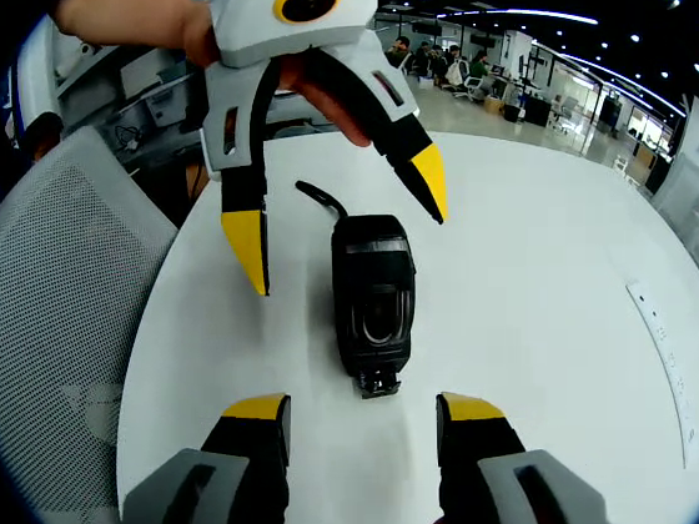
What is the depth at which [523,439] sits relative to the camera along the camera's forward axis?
0.122 m

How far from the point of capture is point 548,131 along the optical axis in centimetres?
317.9

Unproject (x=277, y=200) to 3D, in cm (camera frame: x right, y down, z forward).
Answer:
(-8.9, -7.7, 31.6)

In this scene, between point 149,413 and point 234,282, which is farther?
point 234,282

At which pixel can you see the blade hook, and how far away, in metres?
[378, 384], 0.149 metres

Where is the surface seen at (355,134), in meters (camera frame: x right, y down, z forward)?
(0.003, -0.080, 0.153)

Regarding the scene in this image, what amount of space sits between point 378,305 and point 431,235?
0.500 feet

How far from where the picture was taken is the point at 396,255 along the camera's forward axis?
0.447ft

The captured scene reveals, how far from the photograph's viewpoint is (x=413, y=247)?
25.1 cm

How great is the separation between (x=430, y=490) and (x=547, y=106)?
5404mm

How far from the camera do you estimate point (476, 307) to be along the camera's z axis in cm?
20.1

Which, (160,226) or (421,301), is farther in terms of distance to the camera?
(160,226)

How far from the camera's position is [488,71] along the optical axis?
349.4 cm

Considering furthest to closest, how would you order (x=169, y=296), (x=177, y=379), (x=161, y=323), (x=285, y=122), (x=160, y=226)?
(x=285, y=122), (x=160, y=226), (x=169, y=296), (x=161, y=323), (x=177, y=379)

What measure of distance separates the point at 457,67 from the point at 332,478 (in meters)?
5.729

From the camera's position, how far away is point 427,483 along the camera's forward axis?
11.3 centimetres

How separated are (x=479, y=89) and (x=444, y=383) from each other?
5.450m

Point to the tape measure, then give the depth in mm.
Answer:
(371, 293), 135 mm

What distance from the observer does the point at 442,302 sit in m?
0.206
